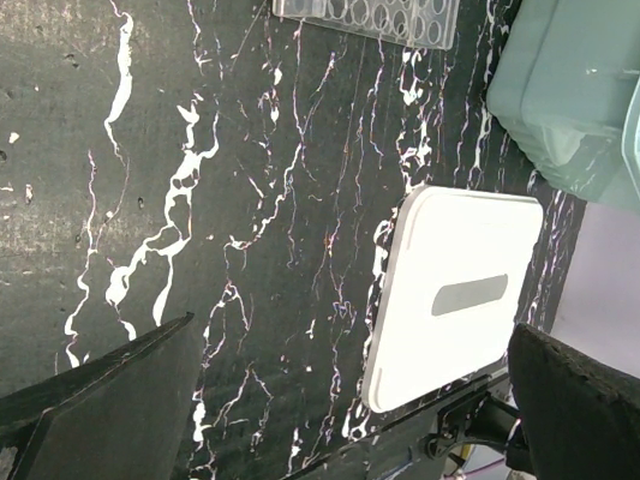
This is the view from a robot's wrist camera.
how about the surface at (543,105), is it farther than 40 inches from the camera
no
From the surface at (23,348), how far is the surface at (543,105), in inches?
16.1 inches
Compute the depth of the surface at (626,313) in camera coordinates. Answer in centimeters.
78.6 centimeters
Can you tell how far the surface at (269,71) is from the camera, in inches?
11.9 inches
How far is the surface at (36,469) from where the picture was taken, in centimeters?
7.0 centimeters
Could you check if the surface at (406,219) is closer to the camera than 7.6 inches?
no
